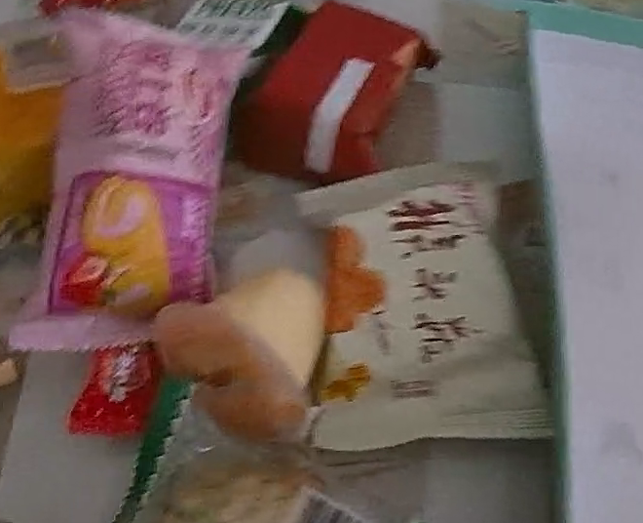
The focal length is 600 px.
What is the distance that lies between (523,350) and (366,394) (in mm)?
47

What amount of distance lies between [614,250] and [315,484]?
127 millimetres

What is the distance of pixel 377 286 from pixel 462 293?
0.024 metres

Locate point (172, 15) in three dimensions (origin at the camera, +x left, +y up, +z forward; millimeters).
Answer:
(69, 122, 268)

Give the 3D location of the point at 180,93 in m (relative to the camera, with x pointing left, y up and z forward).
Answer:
(0.040, 0.050, 0.169)

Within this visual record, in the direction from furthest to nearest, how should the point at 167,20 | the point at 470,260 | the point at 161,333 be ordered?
the point at 167,20 > the point at 470,260 > the point at 161,333

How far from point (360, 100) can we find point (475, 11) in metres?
0.105

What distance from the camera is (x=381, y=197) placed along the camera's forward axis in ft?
0.605

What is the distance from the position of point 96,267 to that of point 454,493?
11.7cm

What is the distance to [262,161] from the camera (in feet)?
0.693

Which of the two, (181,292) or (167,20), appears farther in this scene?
(167,20)

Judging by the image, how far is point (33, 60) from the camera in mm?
203

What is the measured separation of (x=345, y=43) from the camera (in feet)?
0.686

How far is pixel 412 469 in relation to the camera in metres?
0.160

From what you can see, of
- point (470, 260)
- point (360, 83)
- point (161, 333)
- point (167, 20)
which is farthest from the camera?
point (167, 20)

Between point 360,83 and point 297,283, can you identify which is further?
point 360,83

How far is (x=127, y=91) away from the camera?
161mm

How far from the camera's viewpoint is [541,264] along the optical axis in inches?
7.46

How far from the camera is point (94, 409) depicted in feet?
0.528

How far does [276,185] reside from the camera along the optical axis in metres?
0.211

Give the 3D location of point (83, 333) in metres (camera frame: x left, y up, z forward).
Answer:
(0.068, -0.019, 0.161)

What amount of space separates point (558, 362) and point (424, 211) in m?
0.059

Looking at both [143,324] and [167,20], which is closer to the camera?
[143,324]
